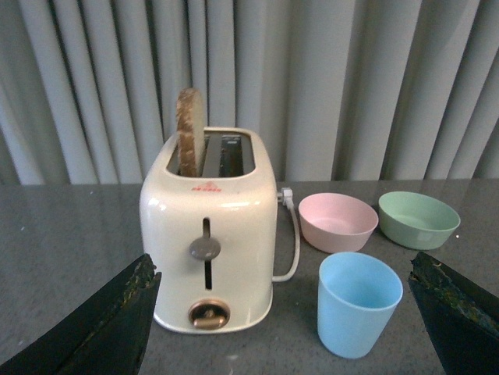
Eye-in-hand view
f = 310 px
grip width for the cup seen at 361,291 (m): 0.07
the cup seen at 361,291 real-world length (m): 0.10
